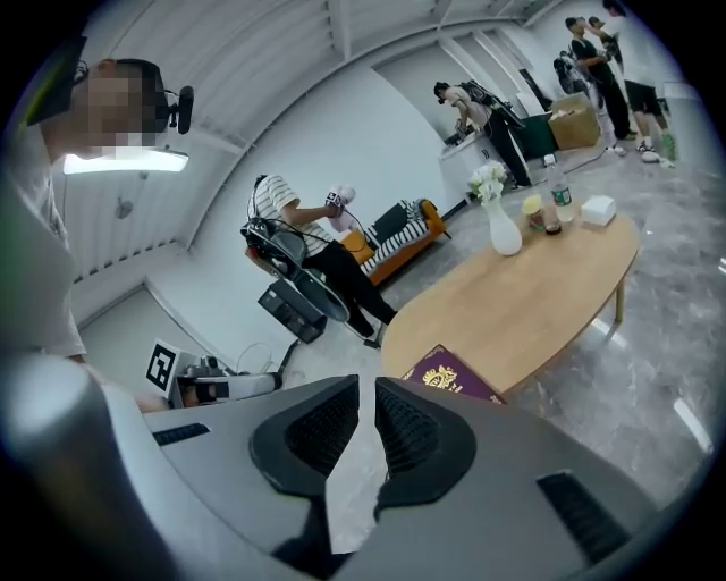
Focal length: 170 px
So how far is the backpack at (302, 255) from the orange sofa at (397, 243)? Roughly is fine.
113cm.

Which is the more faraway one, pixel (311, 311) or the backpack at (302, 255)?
Pixel (311, 311).

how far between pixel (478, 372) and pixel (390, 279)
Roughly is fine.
187cm.

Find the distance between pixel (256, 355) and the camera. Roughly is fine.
231cm.

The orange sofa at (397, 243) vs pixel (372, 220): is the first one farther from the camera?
No.

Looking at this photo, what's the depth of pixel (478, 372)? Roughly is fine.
32cm.

